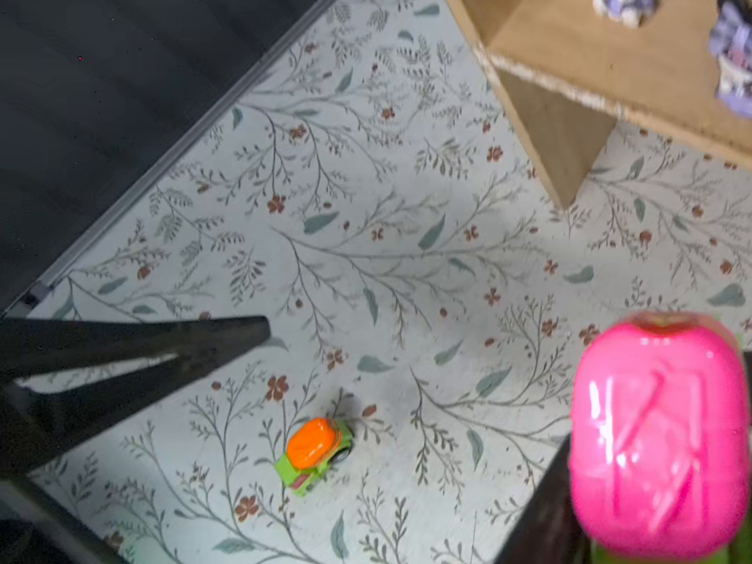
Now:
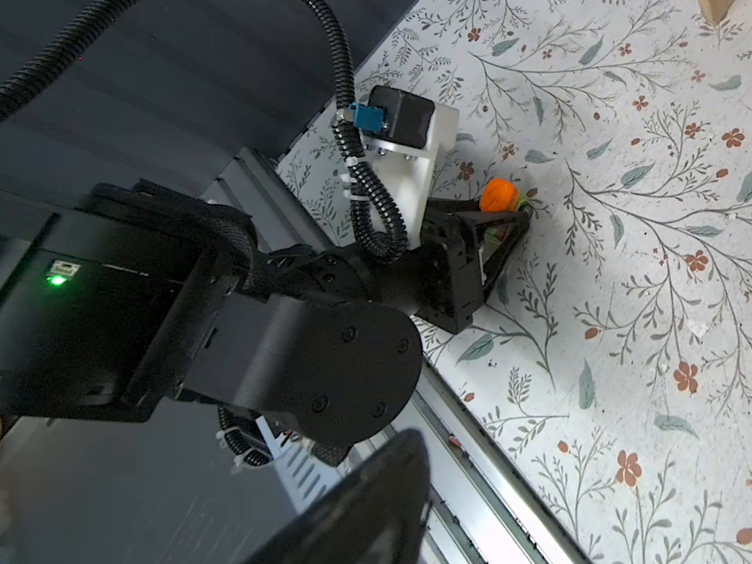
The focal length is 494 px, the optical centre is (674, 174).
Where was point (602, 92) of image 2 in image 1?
[448, 283]
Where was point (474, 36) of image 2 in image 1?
[276, 206]
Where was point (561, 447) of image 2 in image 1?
out of view
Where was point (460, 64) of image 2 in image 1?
[259, 243]
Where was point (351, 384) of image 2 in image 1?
moved
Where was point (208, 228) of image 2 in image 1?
moved
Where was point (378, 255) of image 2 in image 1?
moved
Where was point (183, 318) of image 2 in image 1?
moved
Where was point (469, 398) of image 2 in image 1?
out of view
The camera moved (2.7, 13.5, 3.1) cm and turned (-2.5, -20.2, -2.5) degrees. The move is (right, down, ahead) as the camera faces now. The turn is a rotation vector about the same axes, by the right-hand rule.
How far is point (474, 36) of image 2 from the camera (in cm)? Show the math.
Same point in image 1: (276, 206)
Lens distortion: small, but non-square pixels can throw off triangulation
Depth ≈ 54.4 cm
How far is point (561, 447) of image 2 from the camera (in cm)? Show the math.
Same point in image 1: out of view, so can't triangulate
Depth ≈ 33.4 cm
